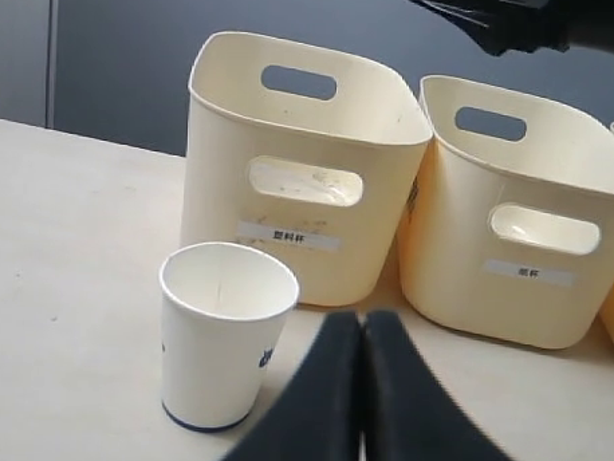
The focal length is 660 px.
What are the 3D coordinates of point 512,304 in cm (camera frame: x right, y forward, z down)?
(14.6, 46.5, 5.3)

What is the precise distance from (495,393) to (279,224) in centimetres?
17.8

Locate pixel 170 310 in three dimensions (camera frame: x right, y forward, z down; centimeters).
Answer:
(-6.6, 33.0, 3.8)

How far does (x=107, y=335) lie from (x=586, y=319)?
332 mm

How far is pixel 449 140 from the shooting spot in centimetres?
63.6

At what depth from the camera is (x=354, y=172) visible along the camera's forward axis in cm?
42.0

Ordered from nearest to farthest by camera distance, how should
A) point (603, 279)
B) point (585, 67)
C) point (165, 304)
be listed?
point (165, 304) < point (603, 279) < point (585, 67)

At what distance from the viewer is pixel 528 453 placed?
15.28 inches

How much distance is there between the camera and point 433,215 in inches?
18.24

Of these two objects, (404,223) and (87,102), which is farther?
(87,102)

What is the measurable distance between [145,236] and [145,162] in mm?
139

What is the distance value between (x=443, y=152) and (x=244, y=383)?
0.206 meters

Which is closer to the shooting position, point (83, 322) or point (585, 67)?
point (83, 322)

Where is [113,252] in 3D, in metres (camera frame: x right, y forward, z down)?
(-0.138, 0.487, 0.015)

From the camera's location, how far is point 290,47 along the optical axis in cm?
61.2

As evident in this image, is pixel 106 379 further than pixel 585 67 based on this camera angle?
No

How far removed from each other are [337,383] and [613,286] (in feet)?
1.577

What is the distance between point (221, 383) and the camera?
0.343 meters

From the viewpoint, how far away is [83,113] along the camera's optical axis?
39.76 inches

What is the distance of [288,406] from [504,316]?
412 millimetres

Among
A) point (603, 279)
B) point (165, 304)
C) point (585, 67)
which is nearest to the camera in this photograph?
point (165, 304)

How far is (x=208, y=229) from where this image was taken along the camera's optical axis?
0.447m

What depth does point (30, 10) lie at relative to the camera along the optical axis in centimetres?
91.5
